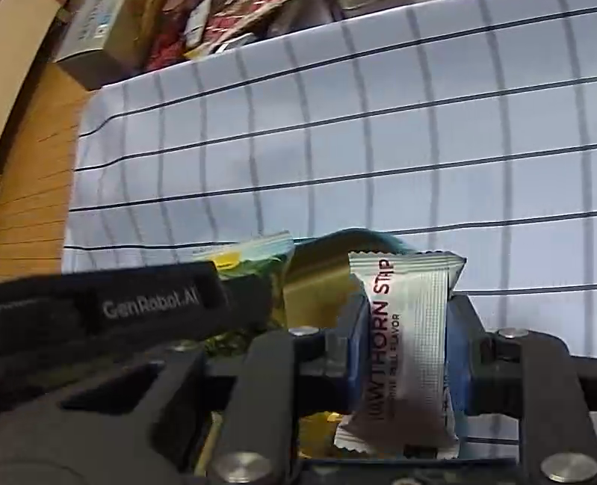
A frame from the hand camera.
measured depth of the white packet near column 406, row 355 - 13.1 cm.
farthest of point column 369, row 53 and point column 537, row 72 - Point column 369, row 53.
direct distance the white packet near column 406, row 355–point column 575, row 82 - 19.3 cm.
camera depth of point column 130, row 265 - 44.6 cm.
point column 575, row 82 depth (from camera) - 24.6 cm.
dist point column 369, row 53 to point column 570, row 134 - 12.2 cm.
